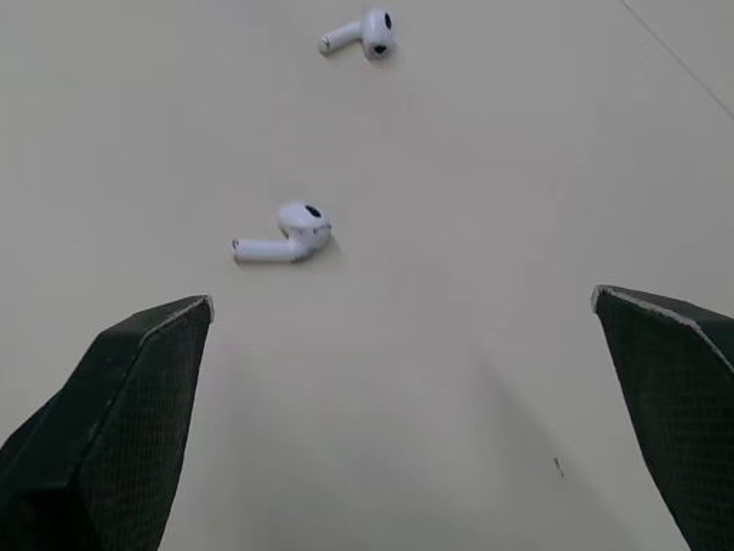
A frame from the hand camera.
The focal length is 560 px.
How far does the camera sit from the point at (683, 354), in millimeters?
77 mm
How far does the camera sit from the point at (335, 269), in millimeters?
179 mm
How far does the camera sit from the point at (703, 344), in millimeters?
72 mm
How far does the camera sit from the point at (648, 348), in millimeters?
86 mm
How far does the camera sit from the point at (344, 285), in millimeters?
177 mm
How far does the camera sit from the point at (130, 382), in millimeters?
68 mm
